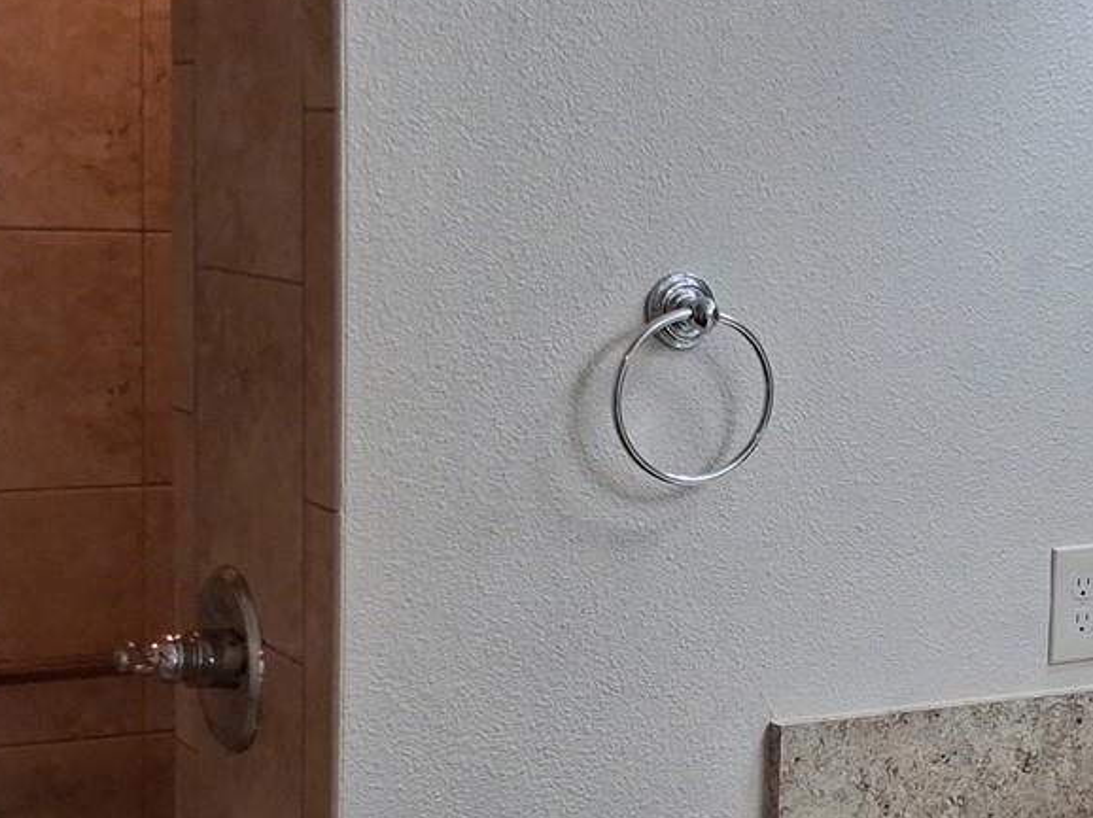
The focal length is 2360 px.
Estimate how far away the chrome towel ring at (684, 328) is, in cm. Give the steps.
Edges: (690, 272), (690, 489)
Physical span ≈ 19.5 cm
Span in the image = 489 − 272 = 217 px
Distance = focal length × physical span / span in the image = 2360 × 19.5 / 217 = 212.1 cm
